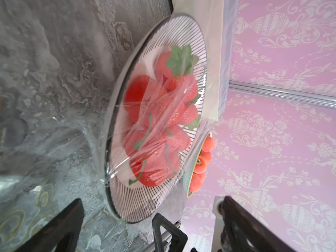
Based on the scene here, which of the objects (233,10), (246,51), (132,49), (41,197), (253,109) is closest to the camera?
(41,197)

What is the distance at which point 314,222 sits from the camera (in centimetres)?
59.0

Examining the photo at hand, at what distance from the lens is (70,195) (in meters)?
0.108

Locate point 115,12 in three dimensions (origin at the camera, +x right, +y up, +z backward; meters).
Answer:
(-0.040, 0.080, -0.101)

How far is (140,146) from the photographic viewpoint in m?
0.120

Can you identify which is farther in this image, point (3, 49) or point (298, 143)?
point (298, 143)

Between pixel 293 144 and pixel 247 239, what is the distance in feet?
2.607

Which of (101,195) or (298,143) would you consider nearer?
(101,195)

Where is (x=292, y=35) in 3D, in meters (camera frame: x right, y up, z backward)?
(0.415, 0.287, -0.521)

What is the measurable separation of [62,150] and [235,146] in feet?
2.529

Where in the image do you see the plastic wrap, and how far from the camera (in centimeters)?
(158,122), 12.4 centimeters

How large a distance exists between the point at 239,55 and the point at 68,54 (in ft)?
2.415

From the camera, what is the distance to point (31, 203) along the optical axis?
0.274 feet

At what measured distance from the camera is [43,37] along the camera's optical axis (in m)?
0.068

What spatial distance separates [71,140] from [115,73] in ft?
0.201

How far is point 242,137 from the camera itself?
748 millimetres

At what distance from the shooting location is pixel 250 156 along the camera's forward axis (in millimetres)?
714

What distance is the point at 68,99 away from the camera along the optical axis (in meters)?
0.087
